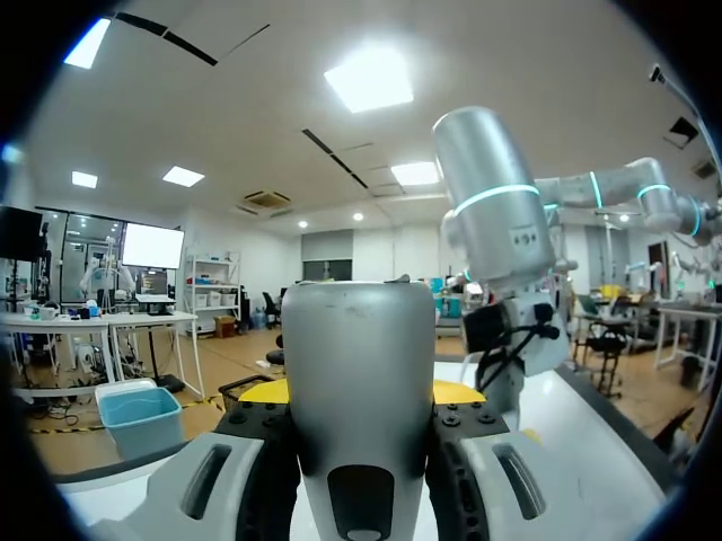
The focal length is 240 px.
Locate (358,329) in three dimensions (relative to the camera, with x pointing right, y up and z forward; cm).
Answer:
(-0.2, -1.4, 6.5)

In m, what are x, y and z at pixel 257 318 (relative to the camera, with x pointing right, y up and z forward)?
(-2.436, -0.886, 4.919)

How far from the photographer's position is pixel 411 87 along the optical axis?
1500mm

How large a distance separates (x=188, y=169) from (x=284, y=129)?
5.636 feet

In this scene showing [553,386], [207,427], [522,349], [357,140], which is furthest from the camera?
[357,140]

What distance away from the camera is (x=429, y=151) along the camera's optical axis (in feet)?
8.33

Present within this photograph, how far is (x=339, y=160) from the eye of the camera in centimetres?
280.1

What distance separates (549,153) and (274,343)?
16.486 feet

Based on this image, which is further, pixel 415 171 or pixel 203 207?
pixel 203 207

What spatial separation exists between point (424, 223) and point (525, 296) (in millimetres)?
5297

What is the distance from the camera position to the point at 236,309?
4507mm

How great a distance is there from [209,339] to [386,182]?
397.3 centimetres

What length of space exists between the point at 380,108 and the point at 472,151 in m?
2.20

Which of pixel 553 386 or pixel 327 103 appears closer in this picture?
pixel 553 386

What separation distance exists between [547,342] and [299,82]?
2.21 meters

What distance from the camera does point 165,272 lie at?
1.61m

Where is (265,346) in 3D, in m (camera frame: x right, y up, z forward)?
(-1.628, -1.094, 3.511)

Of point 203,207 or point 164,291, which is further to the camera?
point 203,207

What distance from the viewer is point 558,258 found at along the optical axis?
1.51 metres

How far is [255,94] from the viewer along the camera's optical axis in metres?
1.45

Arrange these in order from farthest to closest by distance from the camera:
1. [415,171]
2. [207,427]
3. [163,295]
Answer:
1. [415,171]
2. [163,295]
3. [207,427]

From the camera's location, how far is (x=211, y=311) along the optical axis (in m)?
4.07

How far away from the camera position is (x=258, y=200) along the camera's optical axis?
3918mm
